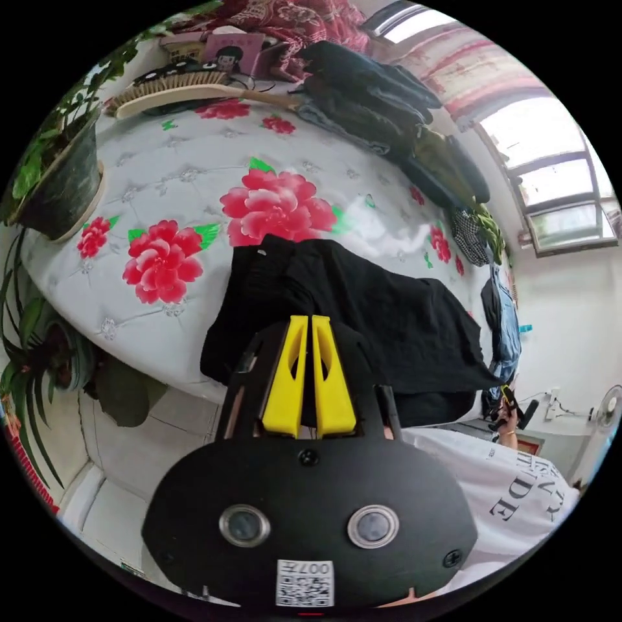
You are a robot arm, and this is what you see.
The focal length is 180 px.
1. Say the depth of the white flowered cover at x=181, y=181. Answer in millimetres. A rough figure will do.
Approximately 234 millimetres.
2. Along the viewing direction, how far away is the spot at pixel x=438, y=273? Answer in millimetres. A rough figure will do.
Around 532 millimetres.
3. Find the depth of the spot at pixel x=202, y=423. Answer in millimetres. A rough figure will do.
Approximately 961 millimetres.
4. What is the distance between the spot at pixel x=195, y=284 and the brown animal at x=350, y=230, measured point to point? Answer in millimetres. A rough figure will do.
I can't spot any brown animal.
